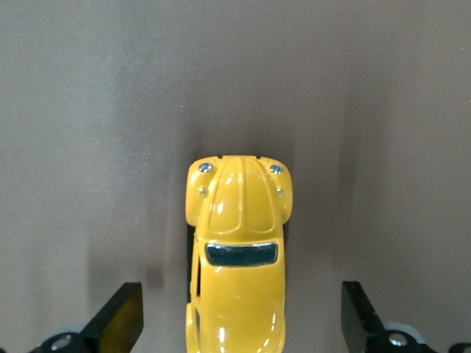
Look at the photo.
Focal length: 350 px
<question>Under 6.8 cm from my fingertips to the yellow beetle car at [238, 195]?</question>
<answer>Yes</answer>
